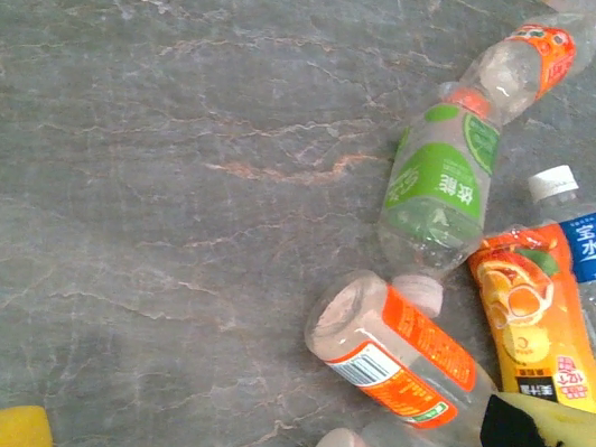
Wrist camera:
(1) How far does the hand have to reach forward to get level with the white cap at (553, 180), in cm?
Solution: 26.5
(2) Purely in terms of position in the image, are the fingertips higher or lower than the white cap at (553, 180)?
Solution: lower
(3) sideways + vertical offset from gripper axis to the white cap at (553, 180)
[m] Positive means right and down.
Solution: (0.224, 0.024)
